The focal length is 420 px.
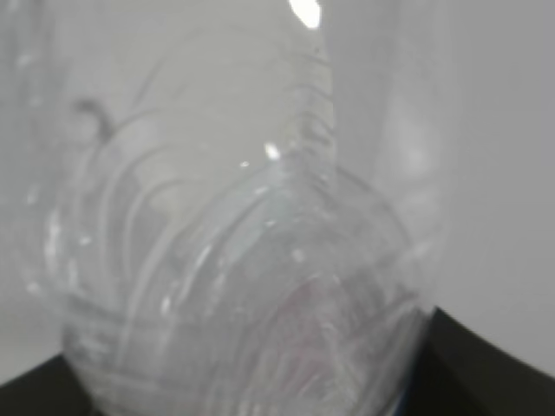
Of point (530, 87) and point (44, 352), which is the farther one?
point (530, 87)

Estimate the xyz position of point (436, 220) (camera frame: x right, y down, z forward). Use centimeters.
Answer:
(11.5, 2.1, 31.2)

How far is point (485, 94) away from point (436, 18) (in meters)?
0.076

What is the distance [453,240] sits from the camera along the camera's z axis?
1.014 feet

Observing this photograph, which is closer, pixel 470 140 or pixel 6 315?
pixel 6 315

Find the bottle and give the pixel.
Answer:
(243, 295)

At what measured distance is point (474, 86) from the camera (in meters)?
0.325

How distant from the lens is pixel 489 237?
30.0 cm

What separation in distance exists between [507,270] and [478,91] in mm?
133

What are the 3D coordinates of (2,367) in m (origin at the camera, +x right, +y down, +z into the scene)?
(-0.156, 0.099, 0.241)

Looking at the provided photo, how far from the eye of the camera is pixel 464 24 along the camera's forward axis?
338 millimetres

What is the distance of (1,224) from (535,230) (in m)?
0.334

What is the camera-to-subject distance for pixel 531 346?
10.88 inches

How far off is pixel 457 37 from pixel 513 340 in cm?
22.6

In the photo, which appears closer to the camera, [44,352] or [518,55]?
[44,352]

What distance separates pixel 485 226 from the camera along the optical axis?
0.993 feet

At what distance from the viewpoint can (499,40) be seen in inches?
12.77

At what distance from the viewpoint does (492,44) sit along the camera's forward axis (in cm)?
32.6
